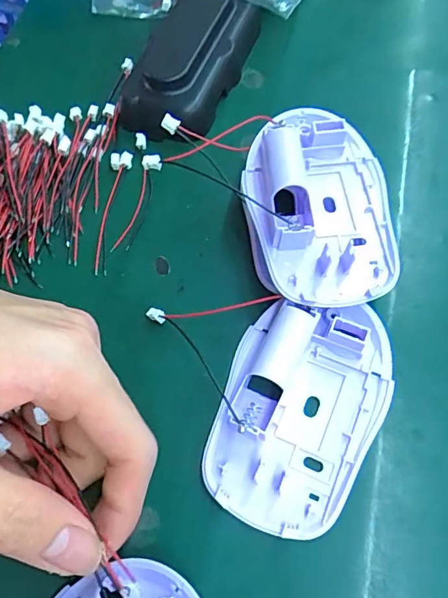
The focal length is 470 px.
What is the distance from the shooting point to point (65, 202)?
0.779 feet

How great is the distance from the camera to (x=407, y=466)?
0.585ft

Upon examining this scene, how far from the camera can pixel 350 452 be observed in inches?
7.00

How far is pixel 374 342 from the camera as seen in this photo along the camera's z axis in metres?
0.193

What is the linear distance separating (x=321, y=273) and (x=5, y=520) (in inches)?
5.49

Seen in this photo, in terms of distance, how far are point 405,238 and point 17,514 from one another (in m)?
0.190

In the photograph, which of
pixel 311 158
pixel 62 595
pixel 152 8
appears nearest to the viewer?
pixel 62 595

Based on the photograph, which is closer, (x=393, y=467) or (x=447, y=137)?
(x=393, y=467)

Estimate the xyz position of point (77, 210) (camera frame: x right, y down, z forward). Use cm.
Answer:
(-7.4, -4.5, 23.7)

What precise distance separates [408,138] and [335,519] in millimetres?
189

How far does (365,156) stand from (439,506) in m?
0.149

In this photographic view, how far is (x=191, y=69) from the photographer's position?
9.38 inches

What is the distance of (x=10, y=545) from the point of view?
13.4 centimetres

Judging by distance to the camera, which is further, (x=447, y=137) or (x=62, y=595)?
(x=447, y=137)

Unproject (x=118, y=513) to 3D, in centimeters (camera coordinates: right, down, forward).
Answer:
(-3.6, 7.3, 15.9)

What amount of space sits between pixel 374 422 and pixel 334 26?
22.9 centimetres

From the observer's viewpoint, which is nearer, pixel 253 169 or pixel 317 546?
pixel 317 546

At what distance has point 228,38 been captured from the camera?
0.253 meters

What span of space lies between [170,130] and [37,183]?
8.1 cm

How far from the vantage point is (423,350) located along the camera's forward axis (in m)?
0.197

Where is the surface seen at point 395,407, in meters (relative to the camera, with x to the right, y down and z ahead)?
(0.068, 0.043, 0.186)

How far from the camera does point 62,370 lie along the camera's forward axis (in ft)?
0.458

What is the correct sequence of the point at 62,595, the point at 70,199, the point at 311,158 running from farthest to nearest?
1. the point at 70,199
2. the point at 311,158
3. the point at 62,595
